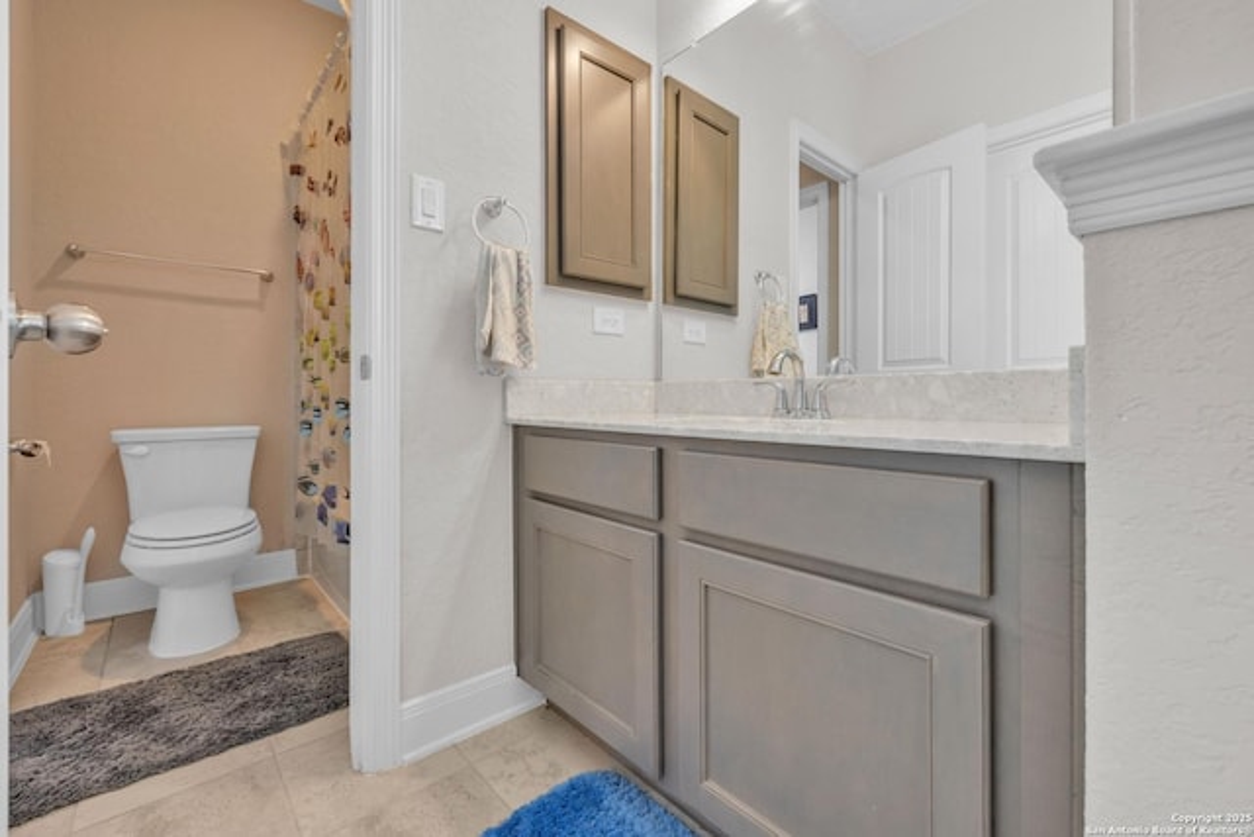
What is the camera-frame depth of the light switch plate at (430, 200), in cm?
140.9
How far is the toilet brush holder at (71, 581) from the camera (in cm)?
204.1
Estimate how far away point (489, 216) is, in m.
1.52
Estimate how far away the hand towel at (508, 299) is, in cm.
145.2
